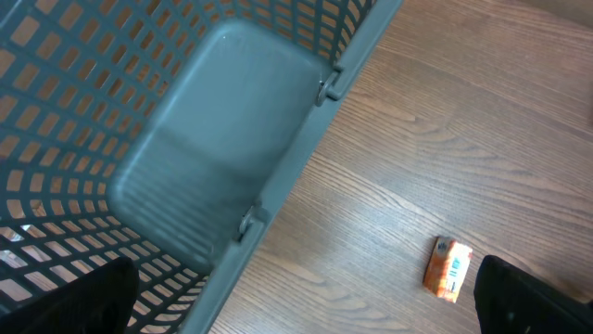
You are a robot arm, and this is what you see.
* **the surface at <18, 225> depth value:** 31.5 cm
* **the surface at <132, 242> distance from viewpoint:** 40.8 cm
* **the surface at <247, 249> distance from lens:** 18.0 cm
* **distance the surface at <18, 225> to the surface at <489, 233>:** 58.6 cm
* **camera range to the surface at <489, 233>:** 43.2 cm
